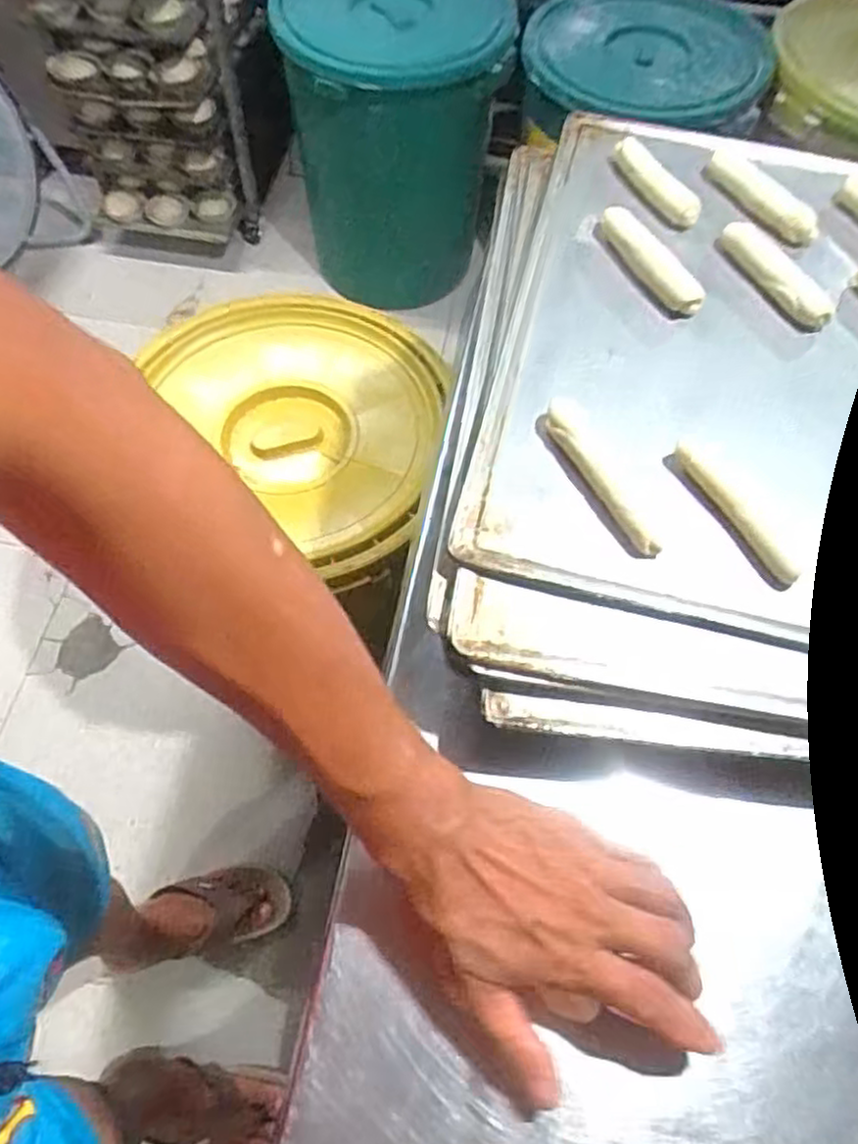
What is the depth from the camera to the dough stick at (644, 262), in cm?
53.6
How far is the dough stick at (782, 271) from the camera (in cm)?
54.4
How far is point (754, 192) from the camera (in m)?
0.557
